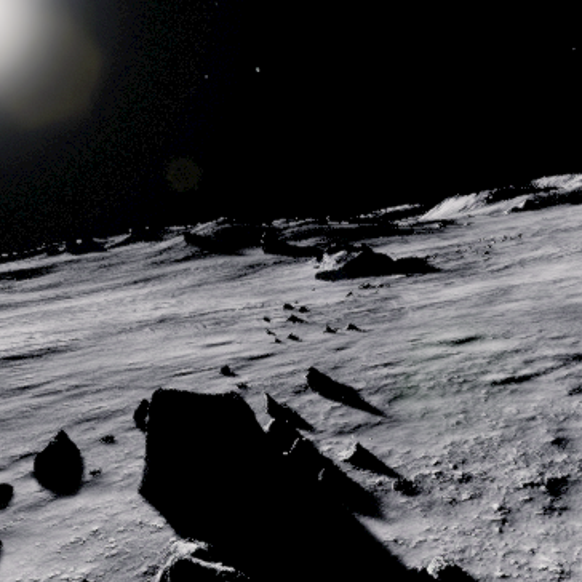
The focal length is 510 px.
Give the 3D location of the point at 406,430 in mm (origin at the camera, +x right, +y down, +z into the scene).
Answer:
(1778, 2151, 8718)

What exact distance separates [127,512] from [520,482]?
4852mm

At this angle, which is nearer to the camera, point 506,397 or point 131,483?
point 131,483

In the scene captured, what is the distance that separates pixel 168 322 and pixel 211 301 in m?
7.69

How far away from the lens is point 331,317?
2047cm

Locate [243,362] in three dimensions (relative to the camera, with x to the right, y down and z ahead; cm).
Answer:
(-140, 193, 1474)

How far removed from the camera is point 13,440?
10.2m

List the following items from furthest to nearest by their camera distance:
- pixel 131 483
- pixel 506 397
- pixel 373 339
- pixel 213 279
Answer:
1. pixel 213 279
2. pixel 373 339
3. pixel 506 397
4. pixel 131 483

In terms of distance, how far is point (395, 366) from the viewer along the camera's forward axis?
41.0ft

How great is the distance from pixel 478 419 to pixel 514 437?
2.67 ft

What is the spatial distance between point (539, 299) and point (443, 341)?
6.15 m

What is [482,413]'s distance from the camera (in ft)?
29.9

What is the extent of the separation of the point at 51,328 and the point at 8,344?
4.11m

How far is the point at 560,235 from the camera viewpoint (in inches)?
1729

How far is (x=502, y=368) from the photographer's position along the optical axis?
37.5 feet

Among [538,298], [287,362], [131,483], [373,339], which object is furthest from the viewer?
[538,298]

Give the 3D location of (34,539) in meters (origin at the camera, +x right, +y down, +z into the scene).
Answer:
(-3.12, 2.96, 6.37)

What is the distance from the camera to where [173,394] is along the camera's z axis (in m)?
7.44

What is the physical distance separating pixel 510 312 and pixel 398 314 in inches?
148

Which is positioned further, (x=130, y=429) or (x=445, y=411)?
(x=130, y=429)

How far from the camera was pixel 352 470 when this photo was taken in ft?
24.6

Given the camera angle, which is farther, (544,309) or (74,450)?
(544,309)

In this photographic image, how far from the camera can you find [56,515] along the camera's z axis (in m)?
6.93
